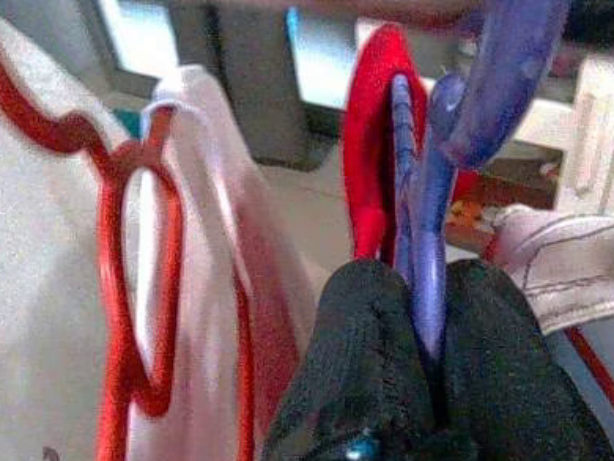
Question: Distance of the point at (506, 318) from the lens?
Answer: roughly 72 mm

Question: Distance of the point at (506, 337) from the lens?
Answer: roughly 69 mm

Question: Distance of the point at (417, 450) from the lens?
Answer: roughly 59 mm

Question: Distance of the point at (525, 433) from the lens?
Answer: roughly 59 mm

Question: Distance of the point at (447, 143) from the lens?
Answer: roughly 65 mm

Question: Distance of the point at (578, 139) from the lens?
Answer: roughly 834 mm

